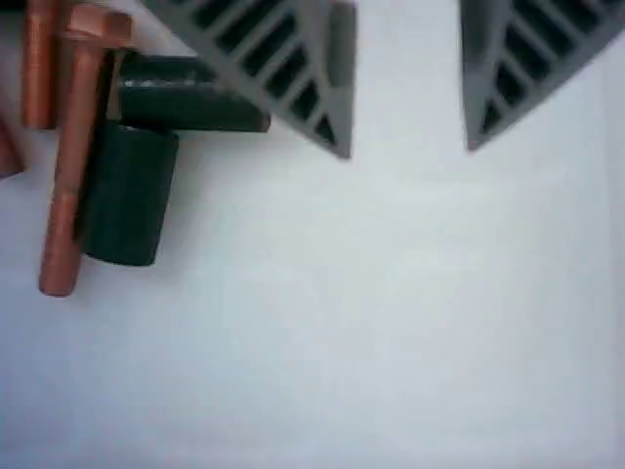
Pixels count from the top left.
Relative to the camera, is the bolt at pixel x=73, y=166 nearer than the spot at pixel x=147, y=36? Yes.
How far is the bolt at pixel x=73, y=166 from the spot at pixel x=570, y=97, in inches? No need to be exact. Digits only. 10
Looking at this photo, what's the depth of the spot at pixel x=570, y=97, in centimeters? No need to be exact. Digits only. 25
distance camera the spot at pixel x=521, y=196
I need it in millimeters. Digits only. 242
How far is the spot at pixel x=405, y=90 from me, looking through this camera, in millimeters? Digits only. 242
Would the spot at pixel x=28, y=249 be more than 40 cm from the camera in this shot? No.
